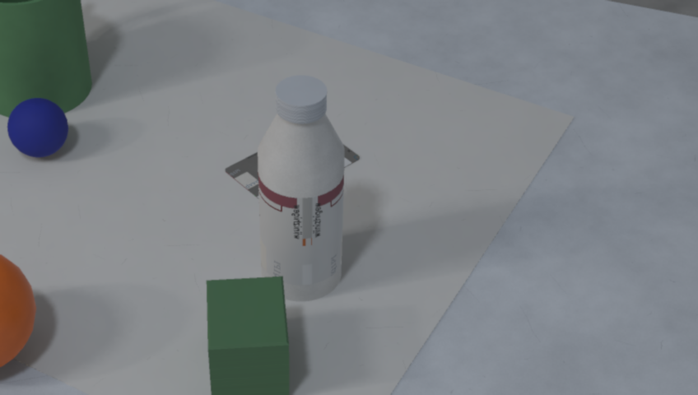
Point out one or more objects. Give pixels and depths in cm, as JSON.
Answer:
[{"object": "bottle", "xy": [301, 192], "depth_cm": 74.1}, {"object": "ball", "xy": [38, 127], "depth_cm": 87.6}]

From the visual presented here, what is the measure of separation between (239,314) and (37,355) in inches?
5.33

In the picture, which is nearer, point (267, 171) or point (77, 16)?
point (267, 171)

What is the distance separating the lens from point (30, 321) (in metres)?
0.74

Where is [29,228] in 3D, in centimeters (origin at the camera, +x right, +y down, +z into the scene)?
(-21.8, 2.1, 84.8)

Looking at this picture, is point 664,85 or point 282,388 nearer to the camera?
point 282,388

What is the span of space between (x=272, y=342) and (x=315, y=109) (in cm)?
13.6

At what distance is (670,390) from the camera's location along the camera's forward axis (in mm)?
756

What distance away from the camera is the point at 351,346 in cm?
77.5

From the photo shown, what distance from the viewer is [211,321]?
72.2cm

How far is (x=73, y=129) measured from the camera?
0.93m

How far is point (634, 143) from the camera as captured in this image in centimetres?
93.7

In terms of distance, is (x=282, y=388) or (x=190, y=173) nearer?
(x=282, y=388)

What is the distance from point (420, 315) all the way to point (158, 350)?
0.17 meters

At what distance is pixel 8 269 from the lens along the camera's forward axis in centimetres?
73.2

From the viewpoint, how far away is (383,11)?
3.496 ft

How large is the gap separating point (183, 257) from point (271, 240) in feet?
0.27

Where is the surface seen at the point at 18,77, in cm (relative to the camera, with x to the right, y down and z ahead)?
(-24.2, -8.8, 91.2)
